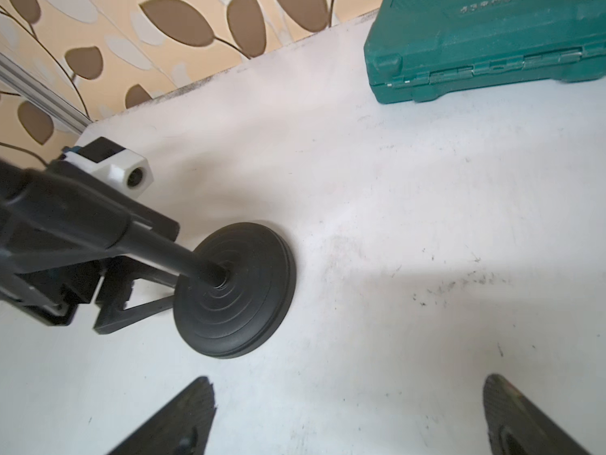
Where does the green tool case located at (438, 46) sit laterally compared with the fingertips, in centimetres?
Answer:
7.8 centimetres right.
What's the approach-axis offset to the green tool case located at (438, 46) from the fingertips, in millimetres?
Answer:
212 millimetres.
